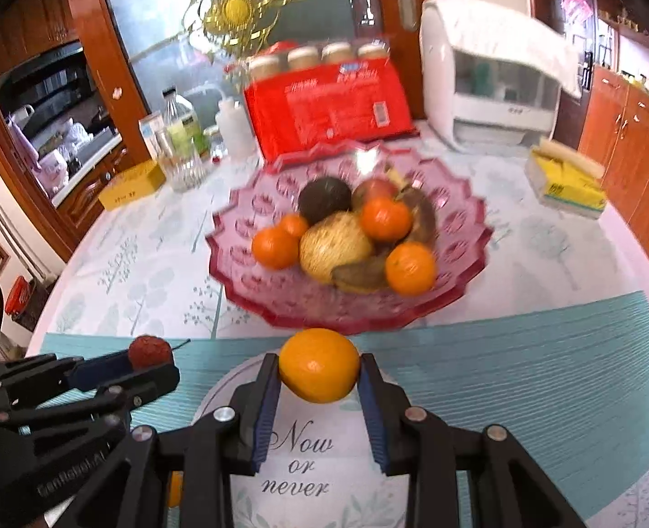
how far away is the spot at pixel <160, 429> from the camera in this shot
Reply in plain English.
Answer:
About 198 mm from the camera.
Looking at this photo, would you say the spot at pixel <268, 243> is nearer to the camera than the orange fruit at pixel <318, 365>?
Answer:
no
I'm wondering how far the spot at pixel <160, 429> is from the orange fruit at pixel <318, 365>. Reply in plain English.
Answer:
Around 218 mm.
Depth estimate for the spot at pixel <374, 256>, please. Reply in plain English.
Answer:
The spot at pixel <374, 256> sits about 243 mm away.
distance camera the spot at pixel <534, 165>
Reply in plain English.
Answer:
Roughly 341 mm from the viewpoint.
How long would a straight line from the spot at pixel <338, 252> to the spot at pixel <374, 256> be? Reply in plain English.
Answer:
Roughly 32 mm.
